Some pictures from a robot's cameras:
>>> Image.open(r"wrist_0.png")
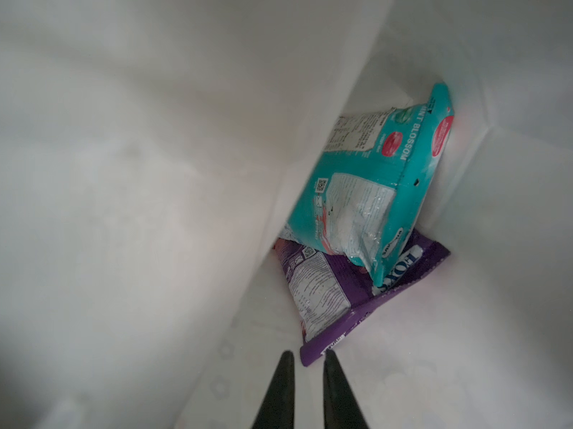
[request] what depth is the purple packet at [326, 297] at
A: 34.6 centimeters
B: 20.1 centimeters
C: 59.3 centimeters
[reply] B
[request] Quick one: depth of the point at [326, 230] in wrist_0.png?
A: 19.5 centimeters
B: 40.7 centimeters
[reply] A
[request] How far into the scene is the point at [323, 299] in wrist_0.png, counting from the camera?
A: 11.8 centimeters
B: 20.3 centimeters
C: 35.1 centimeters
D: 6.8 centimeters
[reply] B
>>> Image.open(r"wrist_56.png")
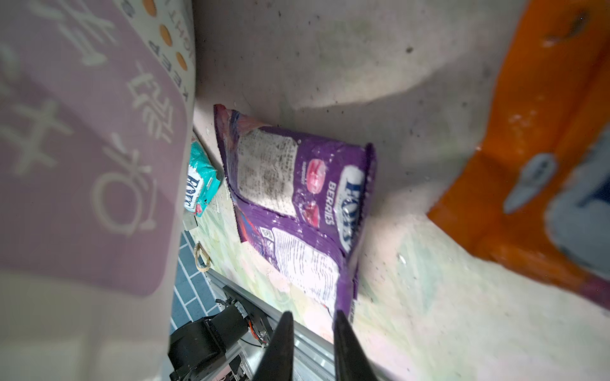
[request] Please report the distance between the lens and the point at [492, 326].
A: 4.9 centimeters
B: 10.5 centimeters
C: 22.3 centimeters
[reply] B
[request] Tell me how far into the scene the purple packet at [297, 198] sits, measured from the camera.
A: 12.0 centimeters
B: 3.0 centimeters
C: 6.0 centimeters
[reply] A
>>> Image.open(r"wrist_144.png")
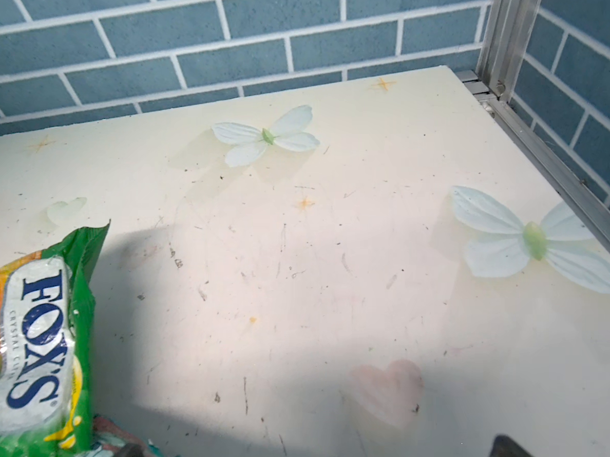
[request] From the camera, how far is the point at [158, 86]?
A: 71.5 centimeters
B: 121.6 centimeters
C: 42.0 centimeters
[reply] C
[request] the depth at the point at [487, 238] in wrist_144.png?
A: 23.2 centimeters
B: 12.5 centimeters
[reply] A
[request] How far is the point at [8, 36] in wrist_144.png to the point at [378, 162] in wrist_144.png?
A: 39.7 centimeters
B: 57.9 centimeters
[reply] A
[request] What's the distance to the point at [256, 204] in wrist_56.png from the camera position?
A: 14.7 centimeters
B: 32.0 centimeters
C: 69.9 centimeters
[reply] A
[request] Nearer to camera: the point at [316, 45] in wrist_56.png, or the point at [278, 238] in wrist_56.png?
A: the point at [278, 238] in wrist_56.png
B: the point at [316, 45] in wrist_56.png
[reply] B
